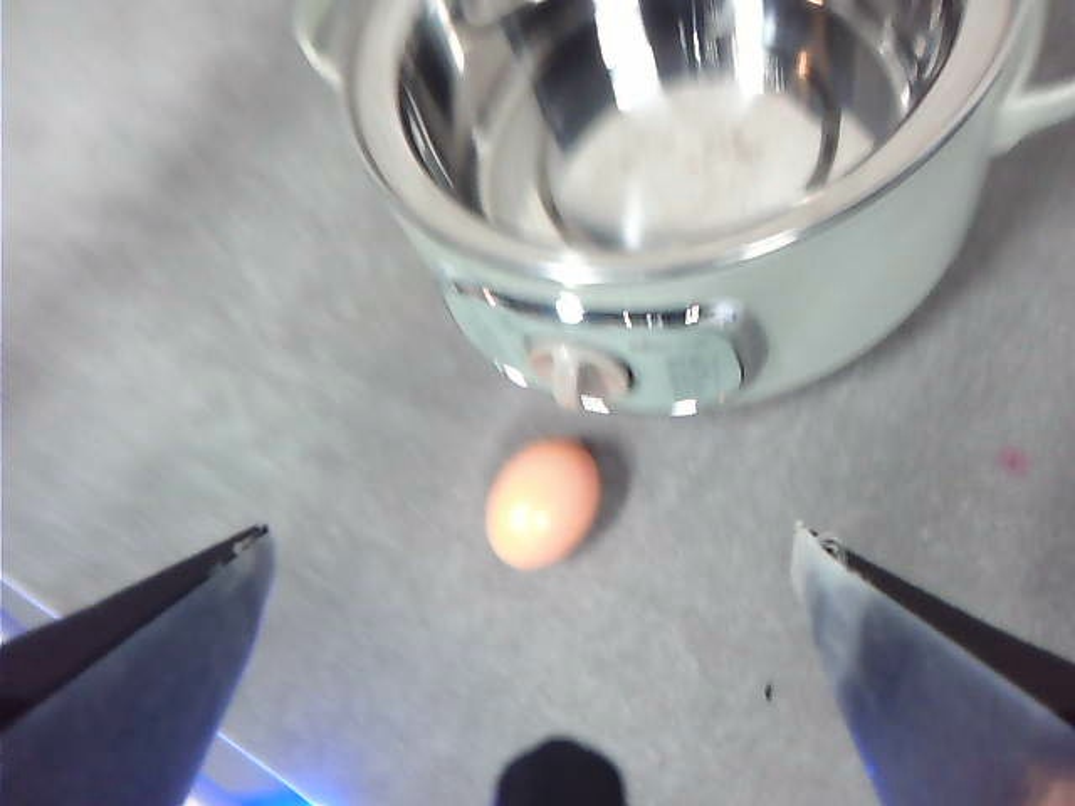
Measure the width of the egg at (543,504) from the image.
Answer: Roughly 4.7cm.
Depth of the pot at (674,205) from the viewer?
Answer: I'd say 35.7cm.
